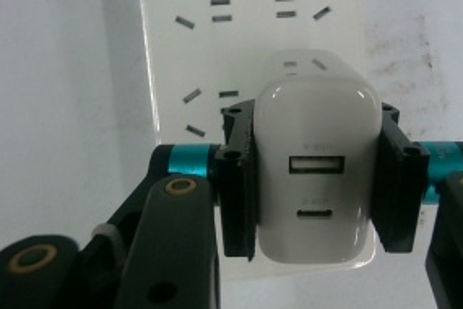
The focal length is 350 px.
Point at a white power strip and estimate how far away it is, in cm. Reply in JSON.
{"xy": [234, 7], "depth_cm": 13.6}
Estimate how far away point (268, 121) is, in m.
0.089
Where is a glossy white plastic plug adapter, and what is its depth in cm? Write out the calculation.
Location: (315, 113)
Edge pixels: (259, 156), (374, 156)
Span in pixels = 374 - 259 = 115 px
True span: about 3.0 cm
Depth = focal length * true span / span in pixels = 350 * 3.0 / 115 = 9.1 cm
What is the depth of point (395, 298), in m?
0.181
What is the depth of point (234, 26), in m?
0.137
